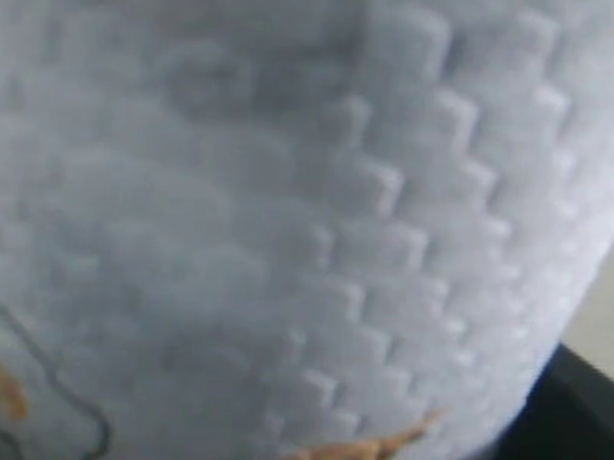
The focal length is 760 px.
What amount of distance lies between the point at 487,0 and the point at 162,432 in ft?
0.16

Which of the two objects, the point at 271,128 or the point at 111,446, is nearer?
the point at 271,128

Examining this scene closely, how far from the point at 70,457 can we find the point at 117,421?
10 millimetres

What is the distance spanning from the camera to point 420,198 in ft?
0.17

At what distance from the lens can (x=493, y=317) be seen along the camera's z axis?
6.6 cm

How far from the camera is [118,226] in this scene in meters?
0.05

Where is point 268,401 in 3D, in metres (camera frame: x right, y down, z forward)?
(-0.003, 0.014, 0.066)

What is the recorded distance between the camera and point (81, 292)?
6.0 centimetres

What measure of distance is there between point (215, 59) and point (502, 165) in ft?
0.07

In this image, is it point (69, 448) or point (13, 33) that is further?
point (69, 448)

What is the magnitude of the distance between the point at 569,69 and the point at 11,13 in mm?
34

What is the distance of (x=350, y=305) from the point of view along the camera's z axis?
2.29 inches

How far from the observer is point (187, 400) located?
6.6 cm

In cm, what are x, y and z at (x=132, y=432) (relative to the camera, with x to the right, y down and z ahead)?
(-1.6, 1.8, 7.1)

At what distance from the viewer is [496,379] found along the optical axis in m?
0.08

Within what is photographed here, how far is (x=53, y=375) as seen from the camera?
0.227 feet

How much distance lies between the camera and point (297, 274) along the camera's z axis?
5.5cm

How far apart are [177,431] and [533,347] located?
0.111 ft

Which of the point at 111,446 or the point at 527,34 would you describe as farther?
the point at 111,446

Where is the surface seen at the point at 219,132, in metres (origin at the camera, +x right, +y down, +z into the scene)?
(-0.005, -0.006, 0.047)

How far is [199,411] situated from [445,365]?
2.1 cm
